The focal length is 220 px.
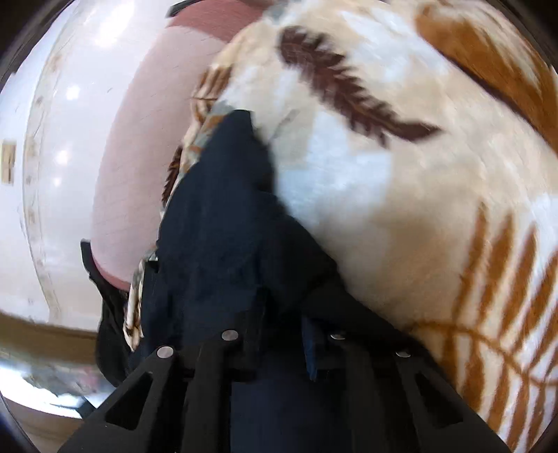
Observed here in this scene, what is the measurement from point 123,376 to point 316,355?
0.898 meters

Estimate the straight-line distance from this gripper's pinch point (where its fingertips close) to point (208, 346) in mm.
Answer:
66

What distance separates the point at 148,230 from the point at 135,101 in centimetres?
30.6

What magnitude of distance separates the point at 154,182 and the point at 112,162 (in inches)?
5.06

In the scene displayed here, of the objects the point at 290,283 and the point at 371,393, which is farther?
the point at 290,283

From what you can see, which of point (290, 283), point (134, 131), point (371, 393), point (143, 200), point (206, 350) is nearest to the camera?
point (371, 393)

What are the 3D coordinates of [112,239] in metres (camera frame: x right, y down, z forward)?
(-0.459, 0.009, 0.446)

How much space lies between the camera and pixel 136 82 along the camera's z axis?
0.279m

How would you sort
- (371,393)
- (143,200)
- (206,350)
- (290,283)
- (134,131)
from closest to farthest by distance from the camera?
(371,393), (206,350), (290,283), (134,131), (143,200)

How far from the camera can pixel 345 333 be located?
8.1 cm

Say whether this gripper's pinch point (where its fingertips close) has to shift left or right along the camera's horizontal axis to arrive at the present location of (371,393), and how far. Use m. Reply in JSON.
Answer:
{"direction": "right", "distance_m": 0.025}

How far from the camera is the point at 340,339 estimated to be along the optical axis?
76mm

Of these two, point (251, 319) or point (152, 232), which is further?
point (152, 232)

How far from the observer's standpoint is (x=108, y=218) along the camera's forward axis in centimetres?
41.7

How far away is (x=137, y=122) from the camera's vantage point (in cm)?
31.5

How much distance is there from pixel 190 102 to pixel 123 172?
0.217 metres

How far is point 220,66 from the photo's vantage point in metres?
0.275

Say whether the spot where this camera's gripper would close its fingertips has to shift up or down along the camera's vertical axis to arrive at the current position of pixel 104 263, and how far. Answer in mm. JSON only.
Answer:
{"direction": "down", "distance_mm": 49}

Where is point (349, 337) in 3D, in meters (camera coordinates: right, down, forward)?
(0.028, 0.041, 0.077)

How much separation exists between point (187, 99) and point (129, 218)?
1.013ft

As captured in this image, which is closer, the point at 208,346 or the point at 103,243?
the point at 208,346

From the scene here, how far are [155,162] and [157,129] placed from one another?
0.071 meters

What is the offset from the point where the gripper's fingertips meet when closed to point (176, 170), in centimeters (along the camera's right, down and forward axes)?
(-21.3, -16.9, 25.1)

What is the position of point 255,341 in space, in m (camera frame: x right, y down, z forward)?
(-0.010, 0.040, 0.073)

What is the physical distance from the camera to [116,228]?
17.02 inches

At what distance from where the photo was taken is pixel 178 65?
0.270m

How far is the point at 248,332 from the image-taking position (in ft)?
0.254
